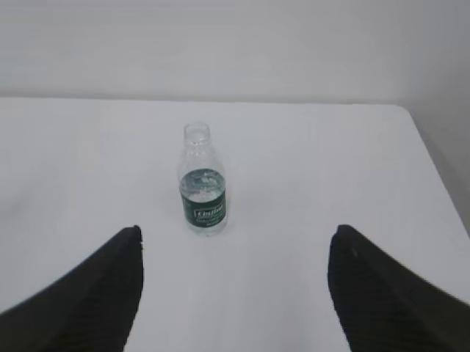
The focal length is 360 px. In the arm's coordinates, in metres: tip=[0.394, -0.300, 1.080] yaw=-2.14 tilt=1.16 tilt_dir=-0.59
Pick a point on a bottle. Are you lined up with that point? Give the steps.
Bottle: at (202, 180)
Spot straight below the gripper: below the image
Gap right in the image: about -0.020 m
Gap up in the image: about 0.207 m
Image right, in the arm's axes = (cos(yaw), sin(yaw)) = (cos(-2.14), sin(-2.14)) = (-0.539, -0.842)
Image up, in the arm's axes = (-sin(yaw), cos(yaw)) = (0.842, -0.539)
Move = gap right * image right + gap up * image up = -0.020 * (-0.539, -0.842) + 0.207 * (0.842, -0.539) = (0.185, -0.095) m
Target = tip + move = (0.394, -0.300) + (0.185, -0.095) = (0.579, -0.395) m
Distance to move = sqrt(0.185^2 + (-0.095)^2) = 0.208 m
Lined up (within 0.02 m)? 0.208 >= 0.02, so no
